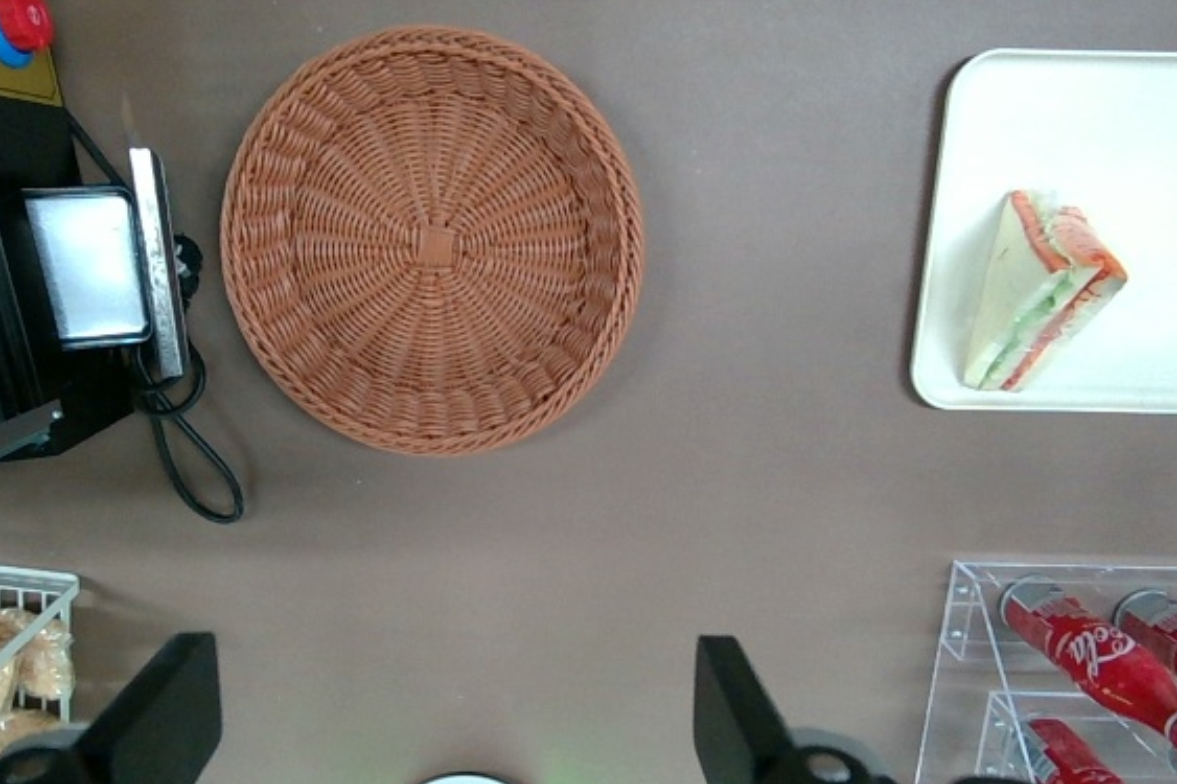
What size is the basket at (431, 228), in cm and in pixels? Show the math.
Actual span ≈ 29.0 cm
Opposite edges: (432, 28), (432, 452)
Span in pixels = 452 − 28 = 424 px
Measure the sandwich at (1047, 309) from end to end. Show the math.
Actual span ≈ 12.2 cm
Opposite edges: (1031, 376), (1072, 207)
Span in pixels = √((1072 − 1031)² + (376 − 207)²) = 174 px
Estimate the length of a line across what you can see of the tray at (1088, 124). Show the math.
Actual span ≈ 26.8 cm
Opposite edges: (1049, 408), (1054, 50)
Span in pixels = √((1054 − 1049)² + (408 − 50)²) = 358 px
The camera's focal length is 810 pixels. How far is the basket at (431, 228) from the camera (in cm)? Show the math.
Distance from the camera = focal length × actual span / span in pixels = 810 × 29.0 / 424 = 55.4 cm
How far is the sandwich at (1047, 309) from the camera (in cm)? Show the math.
Distance from the camera = focal length × actual span / span in pixels = 810 × 12.2 / 174 = 56.8 cm
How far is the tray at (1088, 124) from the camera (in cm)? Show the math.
Distance from the camera = focal length × actual span / span in pixels = 810 × 26.8 / 358 = 60.6 cm
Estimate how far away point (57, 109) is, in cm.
57.0
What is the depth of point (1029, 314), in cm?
54.7
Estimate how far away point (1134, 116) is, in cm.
58.9
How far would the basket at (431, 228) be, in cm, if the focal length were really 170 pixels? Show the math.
Distance from the camera = focal length × actual span / span in pixels = 170 × 29.0 / 424 = 11.6 cm
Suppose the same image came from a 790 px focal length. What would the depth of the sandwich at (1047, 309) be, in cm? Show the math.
Distance from the camera = focal length × actual span / span in pixels = 790 × 12.2 / 174 = 55.4 cm
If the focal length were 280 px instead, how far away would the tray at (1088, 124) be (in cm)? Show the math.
Distance from the camera = focal length × actual span / span in pixels = 280 × 26.8 / 358 = 21.0 cm
